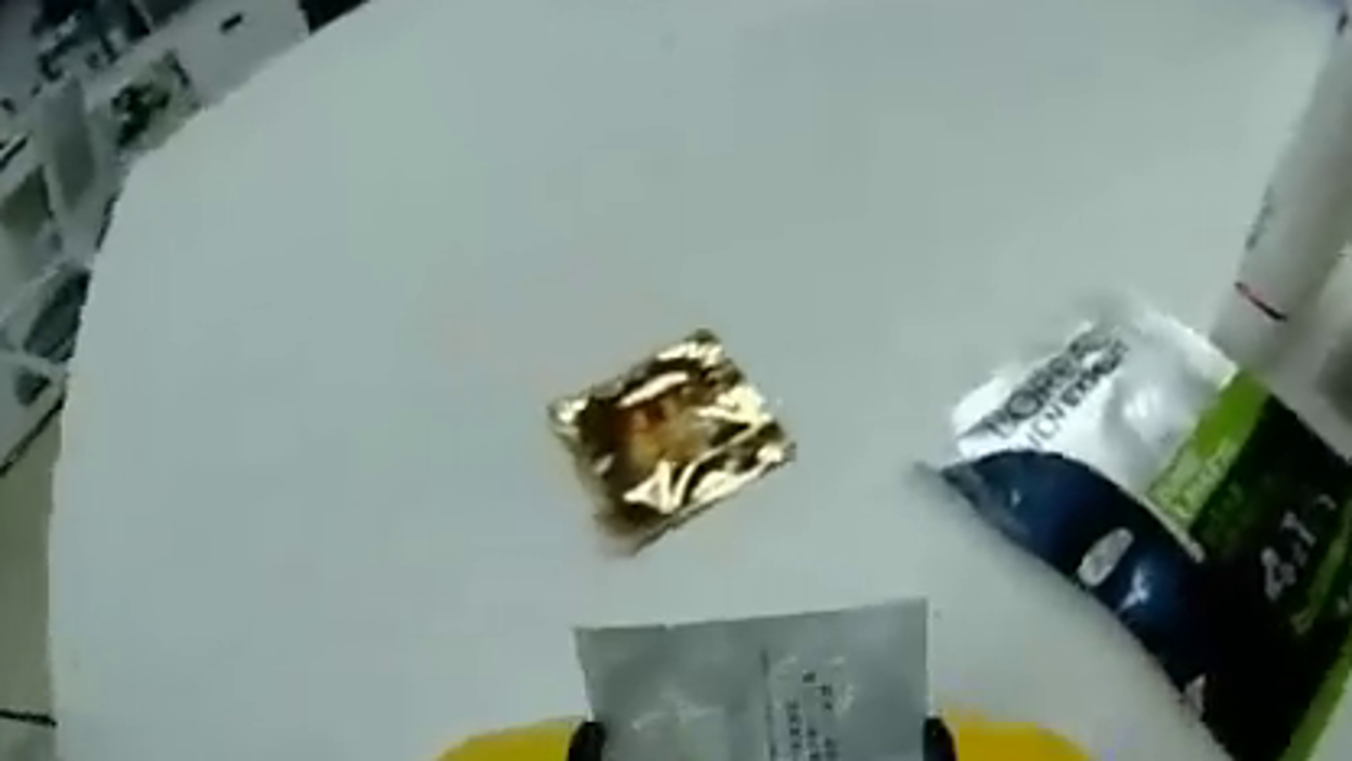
hey which is further back, the white sachet located at x=762, y=736 or the green-and-blue packet located at x=1187, y=525
A) the green-and-blue packet
B) the white sachet
A
Hey, how wide's the gold foil sachet located at x=671, y=434?
A) 0.7 in
B) 1.3 in
C) 0.4 in
D) 2.4 in
D
Between the round white table located at x=609, y=151 and the gold foil sachet located at x=671, y=434, which is further from where the shot was taken?
A) the gold foil sachet
B) the round white table
B
